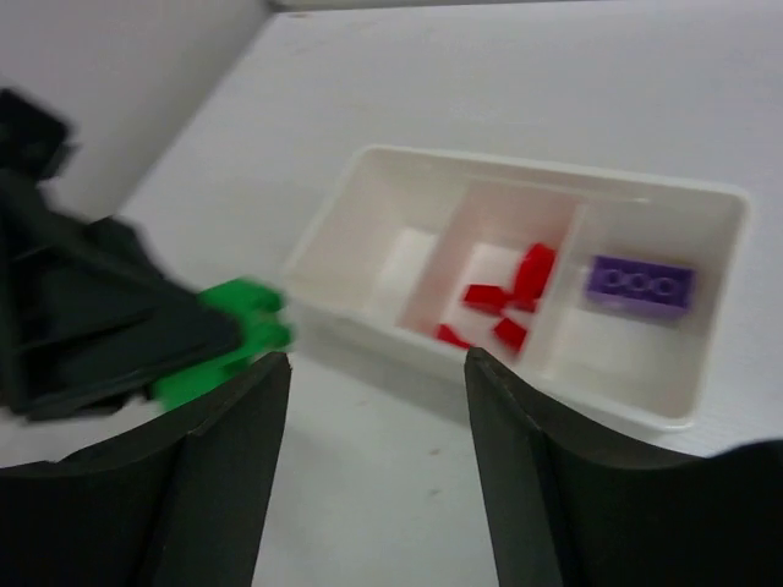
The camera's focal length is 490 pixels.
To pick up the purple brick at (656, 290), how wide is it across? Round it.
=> about 3 cm
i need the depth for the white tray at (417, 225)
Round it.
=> about 43 cm
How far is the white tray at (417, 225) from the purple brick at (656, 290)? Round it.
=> about 20 cm
